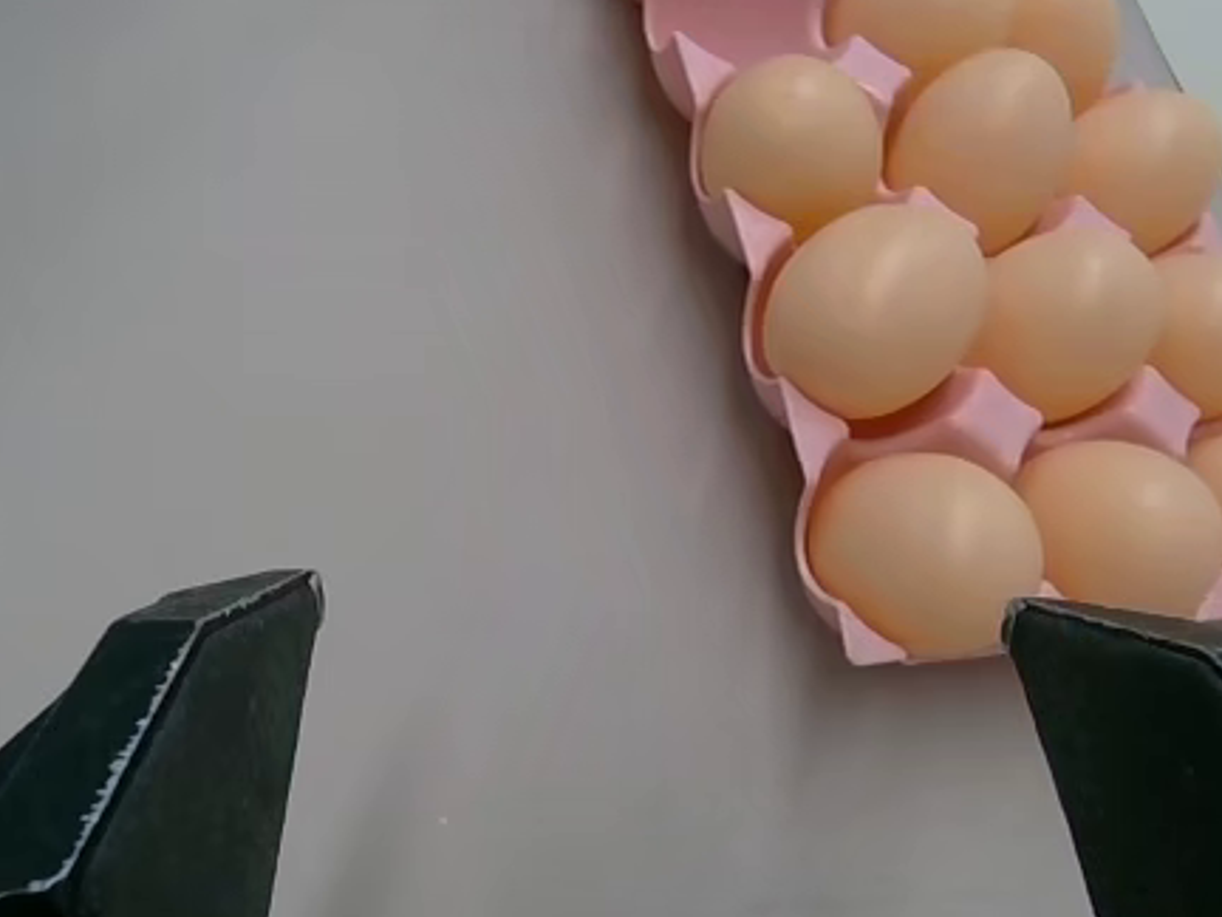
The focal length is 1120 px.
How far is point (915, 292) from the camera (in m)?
0.211
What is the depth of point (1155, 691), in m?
0.079
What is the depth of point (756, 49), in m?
0.277
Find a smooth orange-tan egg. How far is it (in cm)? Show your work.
Position in the image: (1073, 324)
Opposite edges: (1009, 386), (1124, 239)
Apparent span = √((1124 - 1009)² + (386 - 239)²) = 187 px
True span ≈ 4.0 cm
Distance = focal length × true span / apparent span = 1120 × 4.0 / 187 = 24.0 cm
